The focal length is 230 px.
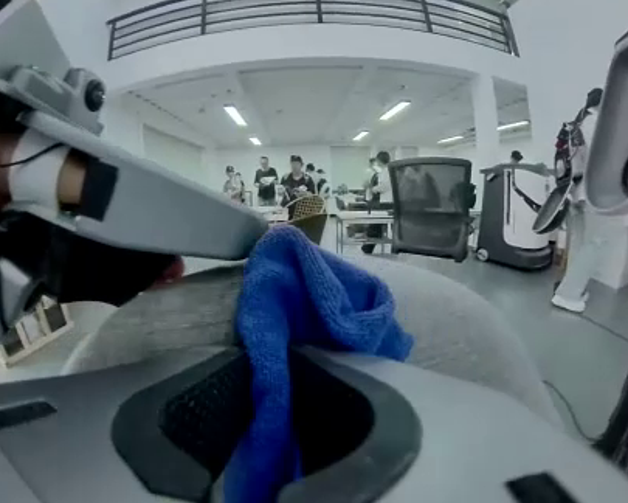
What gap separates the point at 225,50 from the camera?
83.37 inches

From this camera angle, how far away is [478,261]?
8.315ft

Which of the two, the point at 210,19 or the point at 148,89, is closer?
the point at 210,19

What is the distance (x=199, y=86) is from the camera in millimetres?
2949

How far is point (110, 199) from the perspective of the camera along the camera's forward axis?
0.06 m

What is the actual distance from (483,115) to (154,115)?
5.61m

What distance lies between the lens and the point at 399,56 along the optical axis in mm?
2311

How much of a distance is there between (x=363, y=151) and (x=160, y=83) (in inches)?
203.94

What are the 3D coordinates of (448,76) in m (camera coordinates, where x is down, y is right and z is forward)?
(-2.771, 2.334, 3.057)

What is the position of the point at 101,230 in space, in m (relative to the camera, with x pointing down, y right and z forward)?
(-0.005, -0.071, 0.060)

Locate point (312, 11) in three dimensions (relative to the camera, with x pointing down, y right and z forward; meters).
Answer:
(-3.086, 0.099, 2.166)

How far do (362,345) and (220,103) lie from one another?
193.21 inches

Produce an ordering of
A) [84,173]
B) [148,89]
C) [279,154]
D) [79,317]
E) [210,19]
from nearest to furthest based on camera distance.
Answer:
[84,173] < [79,317] < [210,19] < [148,89] < [279,154]

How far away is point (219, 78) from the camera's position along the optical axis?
282.1 cm

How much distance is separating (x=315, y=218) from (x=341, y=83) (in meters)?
3.35

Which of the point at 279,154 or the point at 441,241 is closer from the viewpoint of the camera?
the point at 441,241

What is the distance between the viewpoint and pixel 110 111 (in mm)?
2357

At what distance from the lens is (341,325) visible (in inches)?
3.98

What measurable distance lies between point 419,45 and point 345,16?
1053mm

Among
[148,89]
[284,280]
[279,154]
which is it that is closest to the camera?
[284,280]

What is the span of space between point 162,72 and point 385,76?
3.41 meters

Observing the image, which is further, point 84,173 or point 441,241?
point 441,241

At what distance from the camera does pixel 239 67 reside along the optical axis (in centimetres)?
230.8
